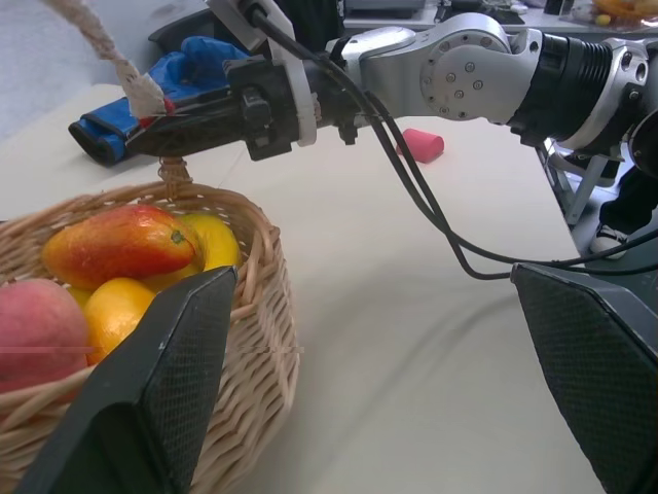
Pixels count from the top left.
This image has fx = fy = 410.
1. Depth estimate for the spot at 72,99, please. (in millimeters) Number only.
792
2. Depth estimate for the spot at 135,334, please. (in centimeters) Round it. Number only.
7
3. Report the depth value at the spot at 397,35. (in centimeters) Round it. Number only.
26
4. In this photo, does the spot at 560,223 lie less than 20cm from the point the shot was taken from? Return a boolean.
False
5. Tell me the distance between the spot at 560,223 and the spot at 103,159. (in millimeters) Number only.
605
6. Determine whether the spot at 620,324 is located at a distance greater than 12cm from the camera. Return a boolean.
False
